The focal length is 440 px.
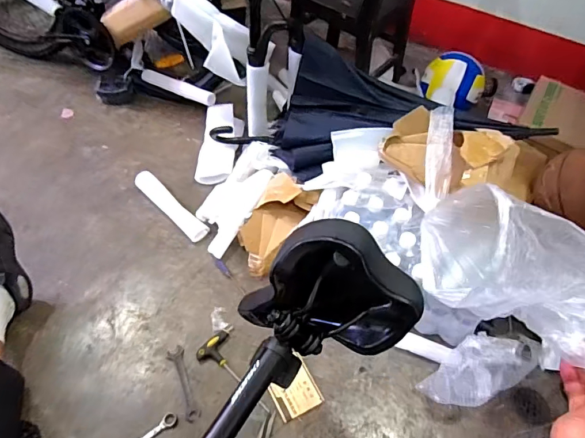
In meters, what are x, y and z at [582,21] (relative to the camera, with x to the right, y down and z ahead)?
(0.946, -0.642, 1.384)

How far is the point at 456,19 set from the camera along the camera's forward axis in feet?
5.326

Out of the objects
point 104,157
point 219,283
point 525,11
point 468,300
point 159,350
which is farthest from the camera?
point 525,11

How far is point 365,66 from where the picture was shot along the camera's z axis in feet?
4.275

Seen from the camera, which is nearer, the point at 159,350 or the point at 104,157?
the point at 159,350

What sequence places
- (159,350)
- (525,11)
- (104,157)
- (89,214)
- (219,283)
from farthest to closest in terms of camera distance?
(525,11) → (104,157) → (89,214) → (219,283) → (159,350)

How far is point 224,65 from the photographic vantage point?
114.8 cm

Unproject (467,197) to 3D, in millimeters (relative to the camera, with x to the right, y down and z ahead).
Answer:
(215, -27, 524)

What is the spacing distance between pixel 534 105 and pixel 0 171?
1637mm

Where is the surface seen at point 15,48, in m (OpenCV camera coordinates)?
(-0.971, -0.599, 1.594)

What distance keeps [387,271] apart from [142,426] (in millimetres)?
684

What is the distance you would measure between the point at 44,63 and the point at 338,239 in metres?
1.588

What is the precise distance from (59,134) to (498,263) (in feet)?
4.322

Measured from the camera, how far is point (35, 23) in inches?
60.02

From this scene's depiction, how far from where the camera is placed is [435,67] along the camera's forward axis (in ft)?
4.525

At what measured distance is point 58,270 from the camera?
3.478 feet

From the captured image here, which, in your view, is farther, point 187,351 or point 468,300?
point 187,351

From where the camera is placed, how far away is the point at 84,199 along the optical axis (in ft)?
4.001

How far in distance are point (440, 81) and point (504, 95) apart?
37.7 centimetres

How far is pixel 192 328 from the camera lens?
3.250ft

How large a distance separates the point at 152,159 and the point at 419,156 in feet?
2.545

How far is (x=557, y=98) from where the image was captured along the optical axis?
137.1 centimetres

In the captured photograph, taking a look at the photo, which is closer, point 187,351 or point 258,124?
point 187,351
